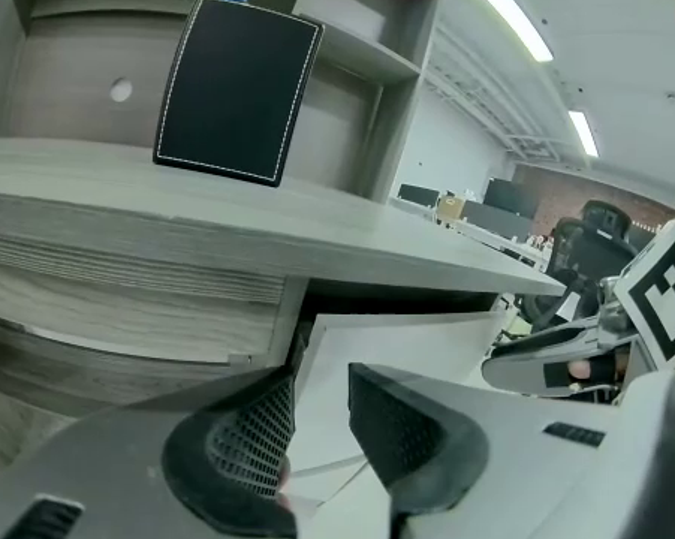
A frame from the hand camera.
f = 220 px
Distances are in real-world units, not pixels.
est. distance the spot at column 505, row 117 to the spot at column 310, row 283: 194 in
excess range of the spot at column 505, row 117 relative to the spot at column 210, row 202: 117 in
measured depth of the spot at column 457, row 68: 91 in
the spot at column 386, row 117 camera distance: 17 in
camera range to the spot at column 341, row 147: 18 in
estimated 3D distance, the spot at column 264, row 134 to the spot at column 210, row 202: 4 in
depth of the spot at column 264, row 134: 5 in
